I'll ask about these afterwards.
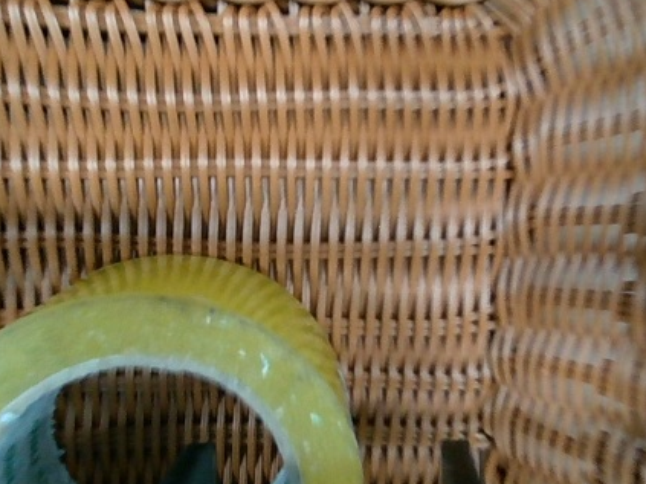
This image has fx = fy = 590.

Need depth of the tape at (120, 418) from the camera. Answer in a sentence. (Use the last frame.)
I'd estimate 19.7 cm.
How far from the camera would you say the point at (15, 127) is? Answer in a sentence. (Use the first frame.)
It's roughly 17.9 cm from the lens.
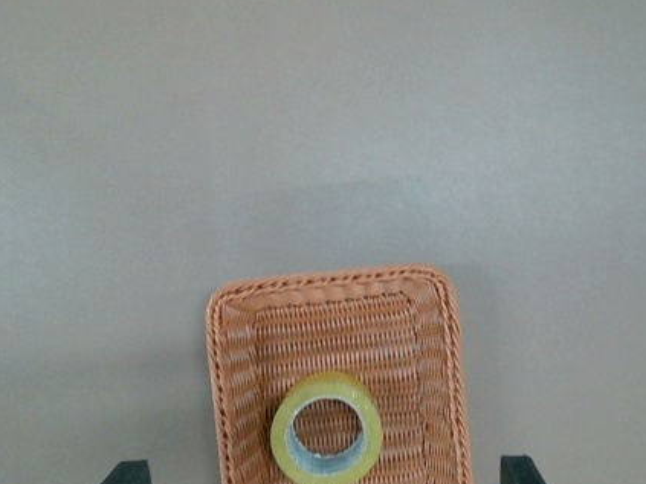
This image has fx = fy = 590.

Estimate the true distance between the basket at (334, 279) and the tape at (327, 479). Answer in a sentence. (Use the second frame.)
They're about 20.4 cm apart.
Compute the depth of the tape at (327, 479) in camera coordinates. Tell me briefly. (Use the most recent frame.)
Estimated at 59.4 cm.
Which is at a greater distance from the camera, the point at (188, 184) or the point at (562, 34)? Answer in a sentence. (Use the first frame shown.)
The point at (188, 184) lies farther out.
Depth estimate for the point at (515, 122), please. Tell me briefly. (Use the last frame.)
About 62.0 cm from the camera.
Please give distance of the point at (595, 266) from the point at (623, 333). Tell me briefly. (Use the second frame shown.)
~8.0 cm
